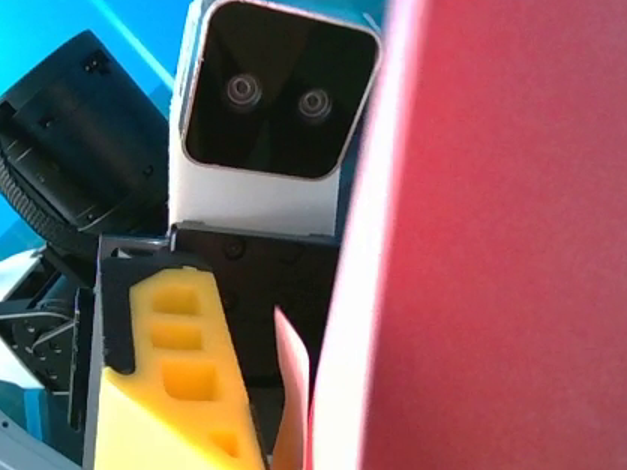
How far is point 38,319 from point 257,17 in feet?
0.604

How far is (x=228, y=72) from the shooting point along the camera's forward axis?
14.5cm

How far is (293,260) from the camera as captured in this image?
0.543ft

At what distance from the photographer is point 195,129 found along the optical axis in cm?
15.3

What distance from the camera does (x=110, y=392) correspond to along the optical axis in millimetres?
100

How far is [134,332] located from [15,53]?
0.563 meters

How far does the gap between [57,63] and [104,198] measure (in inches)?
1.91

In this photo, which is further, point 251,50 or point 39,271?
point 39,271

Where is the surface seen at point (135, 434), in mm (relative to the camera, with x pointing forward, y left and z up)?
(100, 31, -35)

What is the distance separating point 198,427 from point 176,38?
1.938ft

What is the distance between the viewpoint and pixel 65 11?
0.579 metres

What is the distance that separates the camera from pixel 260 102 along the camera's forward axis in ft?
0.495

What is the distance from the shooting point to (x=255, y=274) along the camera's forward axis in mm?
164

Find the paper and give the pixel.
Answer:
(567, 263)

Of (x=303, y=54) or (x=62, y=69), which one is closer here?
(x=303, y=54)

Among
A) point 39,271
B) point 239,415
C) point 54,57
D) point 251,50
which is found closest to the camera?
point 239,415

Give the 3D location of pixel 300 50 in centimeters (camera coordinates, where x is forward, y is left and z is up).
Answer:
(14.5, 0.3, 4.4)

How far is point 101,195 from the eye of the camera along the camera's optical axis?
215 mm
